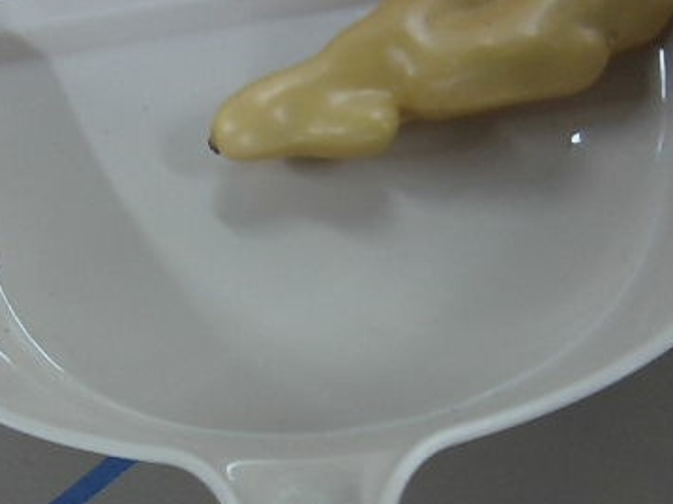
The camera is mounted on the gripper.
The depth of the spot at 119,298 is 223 mm.
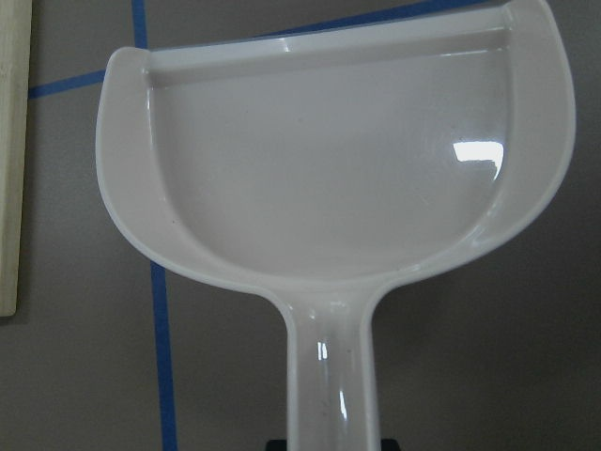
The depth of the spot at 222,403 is 285 mm.
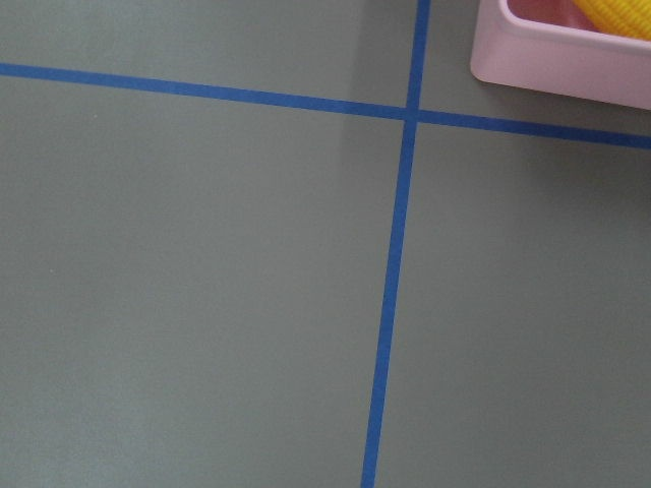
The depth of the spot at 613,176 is 354 mm.
